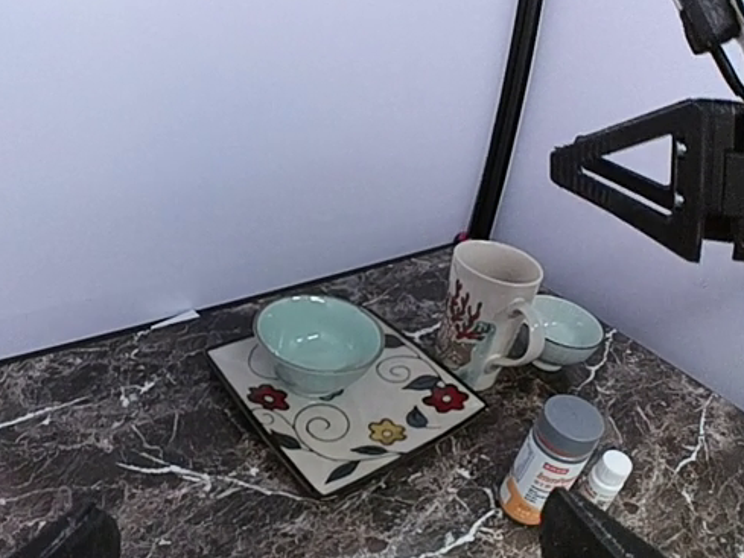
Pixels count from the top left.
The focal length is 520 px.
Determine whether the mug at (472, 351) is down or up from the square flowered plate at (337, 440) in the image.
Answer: Up.
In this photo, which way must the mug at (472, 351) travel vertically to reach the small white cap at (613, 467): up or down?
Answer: Down.
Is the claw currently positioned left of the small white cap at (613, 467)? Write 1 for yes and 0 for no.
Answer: 1
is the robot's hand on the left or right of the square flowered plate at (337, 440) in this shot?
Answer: Left.
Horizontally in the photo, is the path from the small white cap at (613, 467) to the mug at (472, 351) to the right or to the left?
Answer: Left.
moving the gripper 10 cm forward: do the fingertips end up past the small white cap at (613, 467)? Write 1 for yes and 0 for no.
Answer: 0
